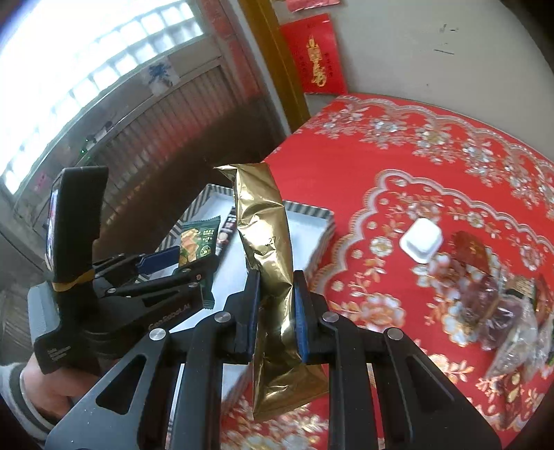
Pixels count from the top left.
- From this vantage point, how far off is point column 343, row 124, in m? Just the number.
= 0.403
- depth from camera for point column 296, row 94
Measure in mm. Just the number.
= 611
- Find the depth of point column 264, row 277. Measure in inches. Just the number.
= 4.7
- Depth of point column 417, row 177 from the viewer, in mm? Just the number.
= 264
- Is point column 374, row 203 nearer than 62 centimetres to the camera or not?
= Yes.
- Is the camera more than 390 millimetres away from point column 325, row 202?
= No.
